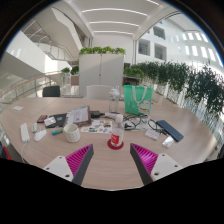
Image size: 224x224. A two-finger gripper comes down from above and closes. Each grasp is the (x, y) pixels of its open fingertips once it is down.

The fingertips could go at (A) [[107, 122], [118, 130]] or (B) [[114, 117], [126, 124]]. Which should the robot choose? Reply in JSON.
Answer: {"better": "B", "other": "misses"}

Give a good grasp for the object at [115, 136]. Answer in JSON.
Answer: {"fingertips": [[113, 118], [124, 124]]}

